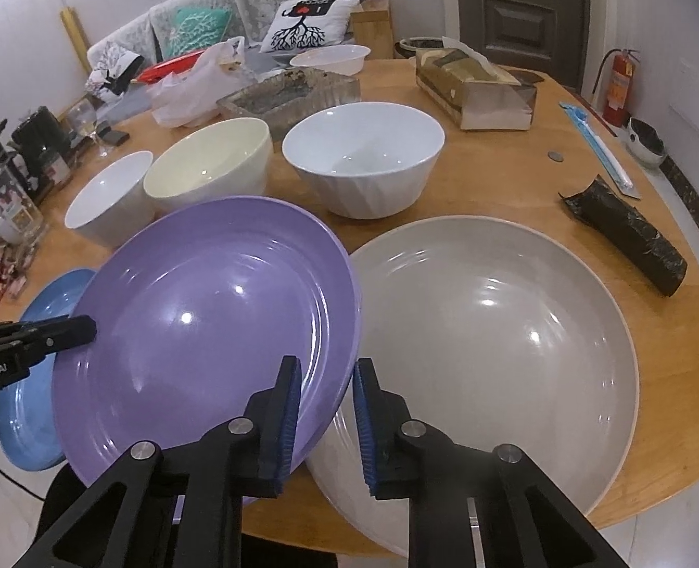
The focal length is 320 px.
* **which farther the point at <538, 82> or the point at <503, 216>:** the point at <538, 82>
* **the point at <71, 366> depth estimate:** 0.142 metres
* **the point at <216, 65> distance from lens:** 0.359 metres
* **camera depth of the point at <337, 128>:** 0.260 metres
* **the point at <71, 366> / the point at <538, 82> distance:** 0.736 metres
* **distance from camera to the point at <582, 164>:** 0.276 metres
